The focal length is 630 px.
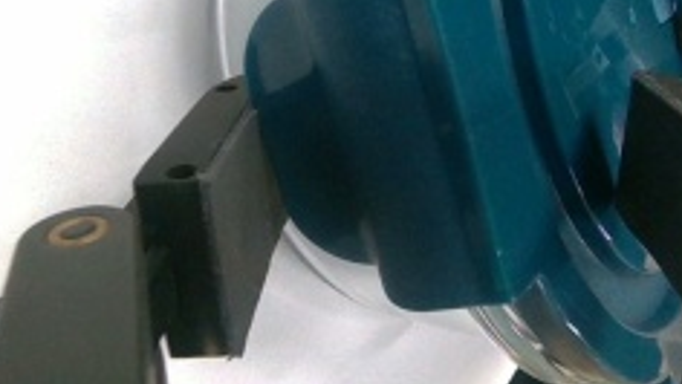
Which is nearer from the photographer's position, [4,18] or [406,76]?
[406,76]

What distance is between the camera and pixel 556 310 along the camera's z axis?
0.269 feet

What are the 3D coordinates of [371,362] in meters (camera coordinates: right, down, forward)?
(0.008, 0.041, 0.155)

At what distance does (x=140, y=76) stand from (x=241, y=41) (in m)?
0.026

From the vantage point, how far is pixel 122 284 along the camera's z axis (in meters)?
0.066

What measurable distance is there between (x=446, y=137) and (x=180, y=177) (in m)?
0.032

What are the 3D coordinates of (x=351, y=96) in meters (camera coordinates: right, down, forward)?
(0.001, -0.011, 0.074)

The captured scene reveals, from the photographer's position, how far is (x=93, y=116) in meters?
0.116

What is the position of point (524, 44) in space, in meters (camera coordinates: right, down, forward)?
(0.024, -0.019, 0.079)

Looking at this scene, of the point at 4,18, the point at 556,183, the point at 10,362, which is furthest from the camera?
the point at 4,18

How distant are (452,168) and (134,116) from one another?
0.073m

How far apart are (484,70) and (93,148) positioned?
7.4 centimetres

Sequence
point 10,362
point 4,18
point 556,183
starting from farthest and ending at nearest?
point 4,18, point 556,183, point 10,362

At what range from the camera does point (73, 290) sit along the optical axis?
0.066 m

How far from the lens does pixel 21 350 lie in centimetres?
6.0

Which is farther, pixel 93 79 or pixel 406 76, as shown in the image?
pixel 93 79

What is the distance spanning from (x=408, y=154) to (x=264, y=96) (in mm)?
28

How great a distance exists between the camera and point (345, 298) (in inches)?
6.00

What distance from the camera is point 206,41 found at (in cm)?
13.6

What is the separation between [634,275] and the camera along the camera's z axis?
0.333ft

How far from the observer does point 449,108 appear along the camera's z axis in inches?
2.71

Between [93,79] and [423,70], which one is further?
[93,79]

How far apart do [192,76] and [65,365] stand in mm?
84
